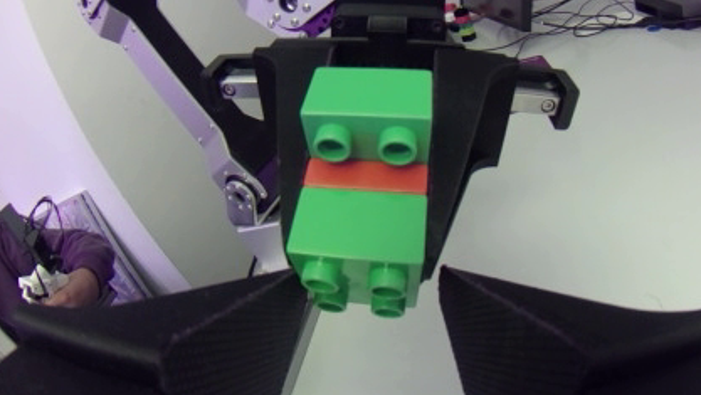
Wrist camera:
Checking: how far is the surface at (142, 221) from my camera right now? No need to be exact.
47 inches
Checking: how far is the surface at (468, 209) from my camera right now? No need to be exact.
17 inches
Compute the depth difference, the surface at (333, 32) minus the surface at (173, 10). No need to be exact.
-51 inches
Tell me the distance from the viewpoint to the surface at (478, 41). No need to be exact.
38 inches
